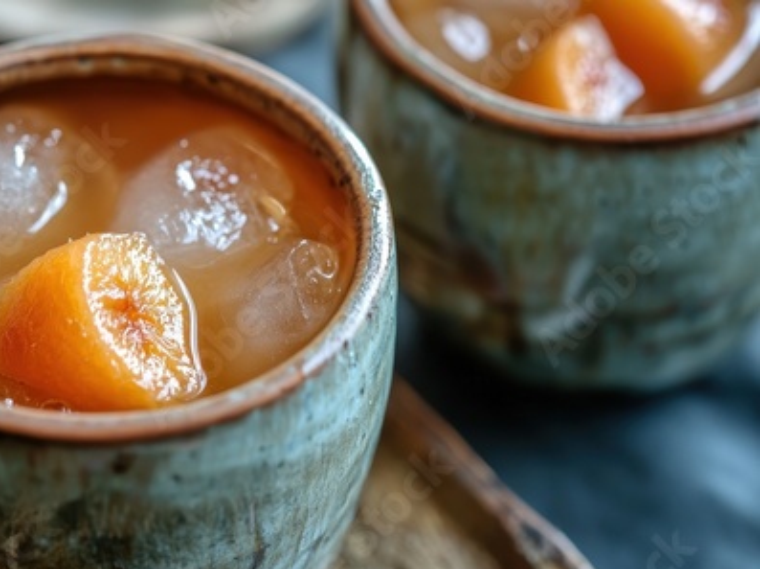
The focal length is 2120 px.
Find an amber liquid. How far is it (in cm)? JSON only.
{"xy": [92, 205], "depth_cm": 31.7}
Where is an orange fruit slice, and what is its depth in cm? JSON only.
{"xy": [94, 326], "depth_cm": 28.3}
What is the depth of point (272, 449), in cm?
27.6
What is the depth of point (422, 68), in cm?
34.9
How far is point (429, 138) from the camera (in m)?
0.352
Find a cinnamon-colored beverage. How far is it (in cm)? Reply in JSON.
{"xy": [100, 248], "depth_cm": 29.1}
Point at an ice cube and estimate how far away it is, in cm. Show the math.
Position in the image: (209, 198)
Endpoints: (119, 215), (290, 181)
Apparent size = √((290 − 119)² + (215 − 181)²) = 174 px
True size ≈ 2.6 cm
Distance = focal length × true size ÷ apparent size = 2120 × 2.6 ÷ 174 = 31.7 cm
